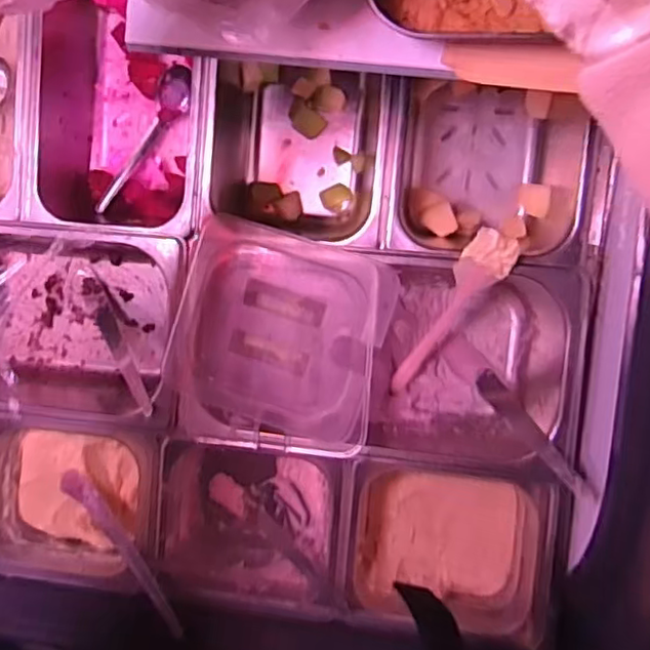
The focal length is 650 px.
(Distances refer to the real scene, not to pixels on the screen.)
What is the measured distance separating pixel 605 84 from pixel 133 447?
51.3cm

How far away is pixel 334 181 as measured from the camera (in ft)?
2.12

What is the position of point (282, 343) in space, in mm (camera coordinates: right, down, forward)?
(-39, 16, 569)

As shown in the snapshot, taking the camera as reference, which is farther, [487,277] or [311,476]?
[311,476]

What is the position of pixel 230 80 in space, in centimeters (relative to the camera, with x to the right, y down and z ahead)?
(-9.0, -23.2, 59.6)

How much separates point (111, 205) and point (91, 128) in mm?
85

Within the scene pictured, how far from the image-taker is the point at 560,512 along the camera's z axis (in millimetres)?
587

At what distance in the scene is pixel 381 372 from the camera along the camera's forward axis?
0.66 m

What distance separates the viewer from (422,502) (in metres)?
0.65

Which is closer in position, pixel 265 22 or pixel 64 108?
pixel 265 22

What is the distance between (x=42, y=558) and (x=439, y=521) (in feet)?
1.27

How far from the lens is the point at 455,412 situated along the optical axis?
26.46 inches

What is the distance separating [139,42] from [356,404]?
33.0 cm

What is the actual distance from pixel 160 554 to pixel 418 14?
0.50 meters

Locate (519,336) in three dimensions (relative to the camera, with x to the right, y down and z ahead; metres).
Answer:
(0.183, 0.010, 0.647)

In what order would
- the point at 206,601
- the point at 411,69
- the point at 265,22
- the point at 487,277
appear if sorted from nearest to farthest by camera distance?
the point at 265,22, the point at 411,69, the point at 487,277, the point at 206,601

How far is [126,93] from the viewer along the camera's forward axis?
63.6 centimetres

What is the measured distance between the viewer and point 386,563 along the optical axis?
2.180ft

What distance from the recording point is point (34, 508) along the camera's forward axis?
0.65 meters

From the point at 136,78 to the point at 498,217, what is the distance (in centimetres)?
37.6

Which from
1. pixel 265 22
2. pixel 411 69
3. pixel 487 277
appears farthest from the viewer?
pixel 487 277

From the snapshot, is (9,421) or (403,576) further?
(403,576)

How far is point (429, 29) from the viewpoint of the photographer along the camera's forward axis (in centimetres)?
36.7
